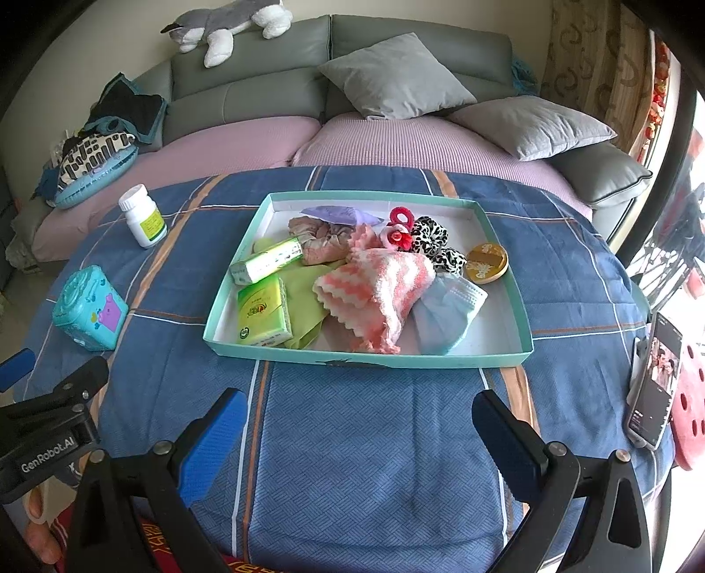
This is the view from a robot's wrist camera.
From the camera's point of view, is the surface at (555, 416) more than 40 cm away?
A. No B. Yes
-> A.
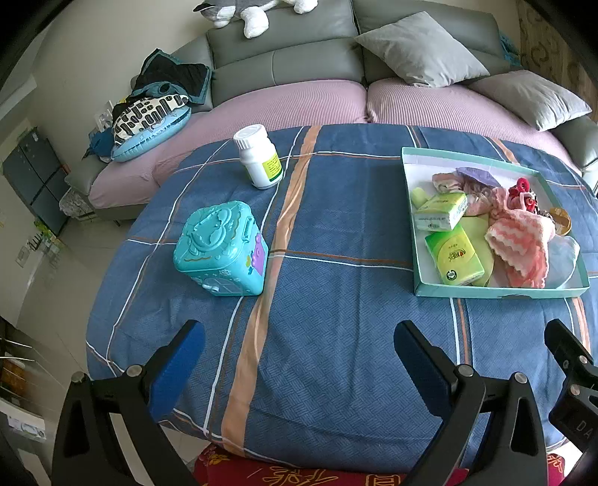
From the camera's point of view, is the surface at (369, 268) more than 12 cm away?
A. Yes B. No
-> A.
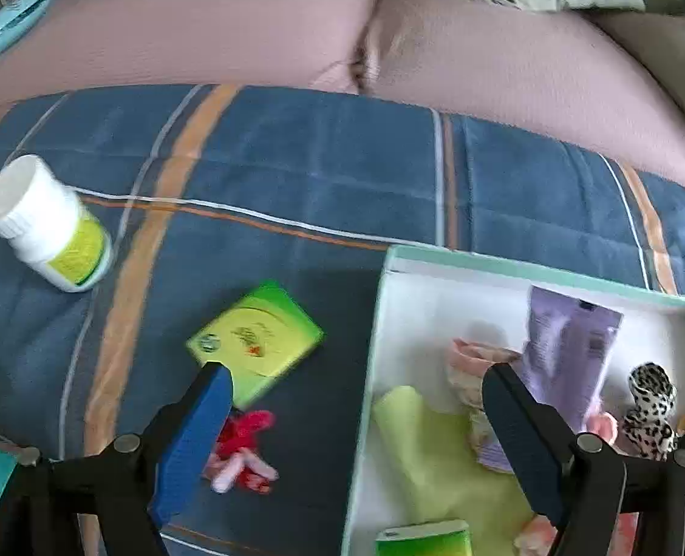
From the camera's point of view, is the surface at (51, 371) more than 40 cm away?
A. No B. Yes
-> A.
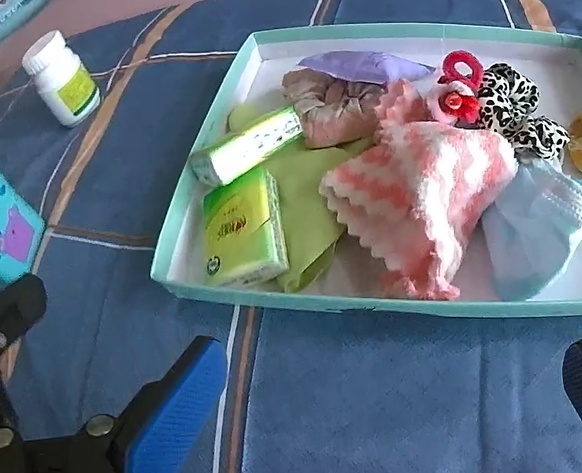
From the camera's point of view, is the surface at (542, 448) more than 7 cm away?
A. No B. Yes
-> B.
